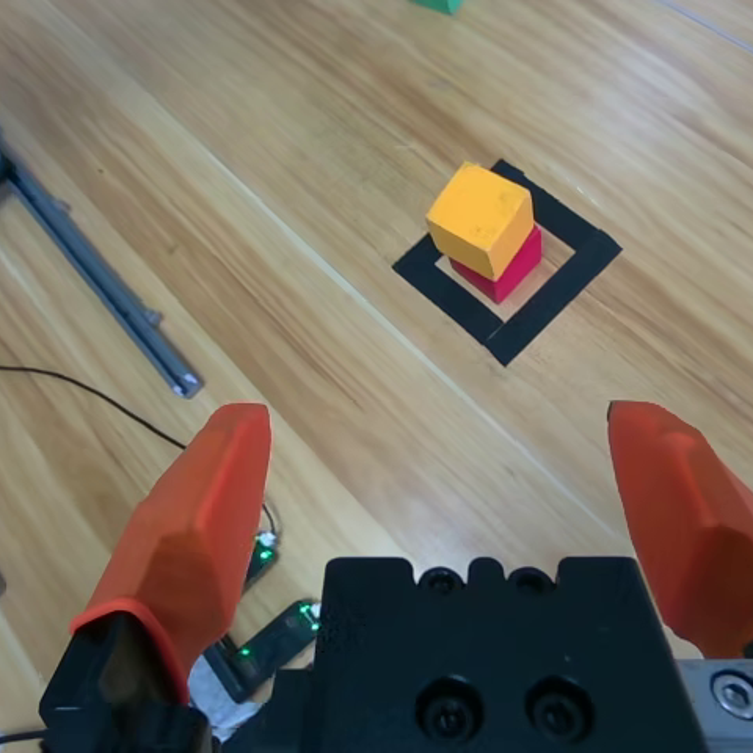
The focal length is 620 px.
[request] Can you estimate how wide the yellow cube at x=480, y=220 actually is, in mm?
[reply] Roughly 52 mm.
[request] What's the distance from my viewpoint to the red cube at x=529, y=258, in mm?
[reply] I'd say 364 mm.
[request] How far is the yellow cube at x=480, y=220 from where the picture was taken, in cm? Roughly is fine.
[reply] Its depth is about 31 cm.
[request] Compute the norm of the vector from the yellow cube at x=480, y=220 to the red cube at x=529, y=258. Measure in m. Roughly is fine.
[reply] About 0.06 m apart.
